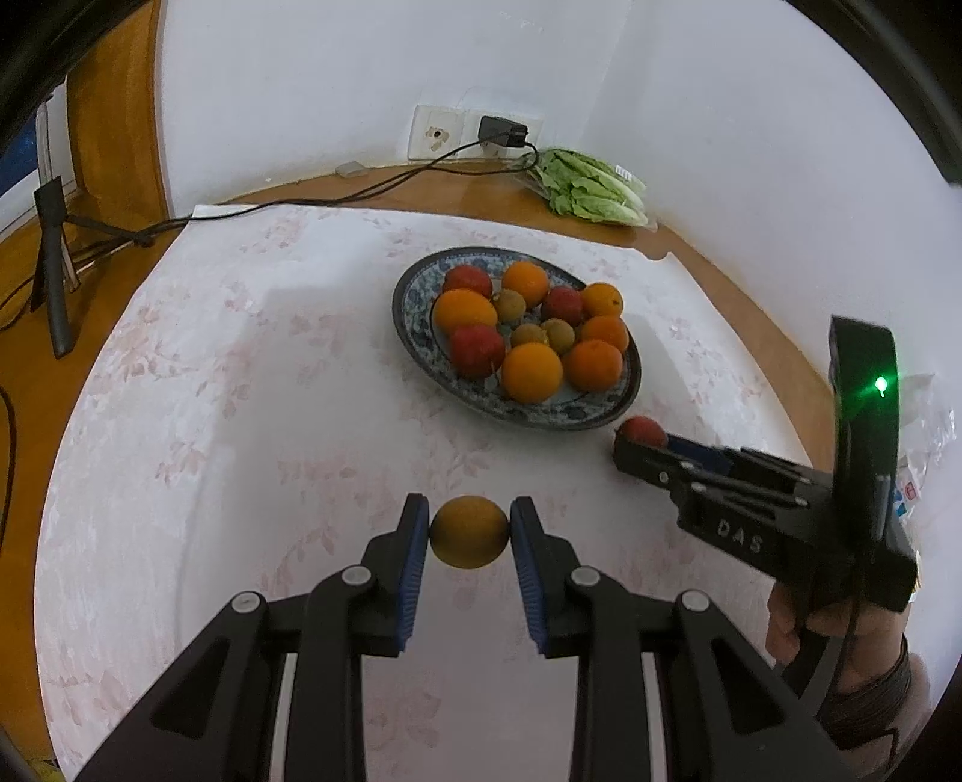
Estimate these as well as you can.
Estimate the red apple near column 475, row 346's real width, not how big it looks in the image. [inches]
It's about 1.2 inches across.
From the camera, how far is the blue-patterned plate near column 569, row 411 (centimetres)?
Approximately 21.3 centimetres.
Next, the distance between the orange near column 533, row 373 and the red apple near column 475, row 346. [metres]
Straight line: 0.034 metres.
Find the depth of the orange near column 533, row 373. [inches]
About 7.6 inches from the camera.
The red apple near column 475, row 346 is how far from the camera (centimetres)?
About 19.5 centimetres from the camera.
